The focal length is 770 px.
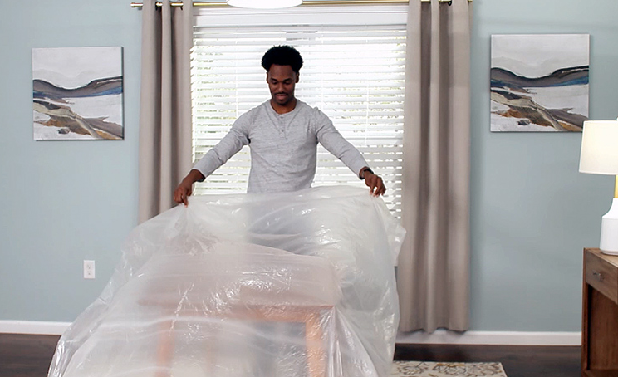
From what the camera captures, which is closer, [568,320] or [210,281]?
[210,281]

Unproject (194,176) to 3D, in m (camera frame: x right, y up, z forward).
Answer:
(-0.49, 0.05, 3.29)

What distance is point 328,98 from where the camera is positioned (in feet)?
14.6

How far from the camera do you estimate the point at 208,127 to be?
4530 mm

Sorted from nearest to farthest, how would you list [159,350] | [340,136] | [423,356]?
[159,350], [340,136], [423,356]

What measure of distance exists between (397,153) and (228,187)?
1.01 m

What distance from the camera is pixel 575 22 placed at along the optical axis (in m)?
4.30

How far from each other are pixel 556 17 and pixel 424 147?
1.02 m

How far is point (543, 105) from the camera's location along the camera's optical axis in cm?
429

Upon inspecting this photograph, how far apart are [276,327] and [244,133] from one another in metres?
1.28

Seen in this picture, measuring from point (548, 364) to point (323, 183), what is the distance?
1572 mm

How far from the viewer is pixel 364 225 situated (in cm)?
303

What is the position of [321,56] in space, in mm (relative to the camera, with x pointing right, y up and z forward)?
(69, 756, 4446)

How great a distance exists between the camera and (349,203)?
3.04 metres

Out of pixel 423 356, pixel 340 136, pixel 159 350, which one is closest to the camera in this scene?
pixel 159 350

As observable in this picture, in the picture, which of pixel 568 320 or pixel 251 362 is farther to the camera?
pixel 568 320

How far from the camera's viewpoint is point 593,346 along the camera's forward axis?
3.52 metres

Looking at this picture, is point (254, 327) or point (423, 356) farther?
point (423, 356)

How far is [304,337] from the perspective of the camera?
2436mm

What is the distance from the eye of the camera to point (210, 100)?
4516 millimetres

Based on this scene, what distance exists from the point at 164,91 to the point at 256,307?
2.20 meters

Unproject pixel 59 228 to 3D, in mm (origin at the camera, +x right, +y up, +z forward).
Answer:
(-1505, -243, 4626)

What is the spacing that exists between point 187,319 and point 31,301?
2629 mm
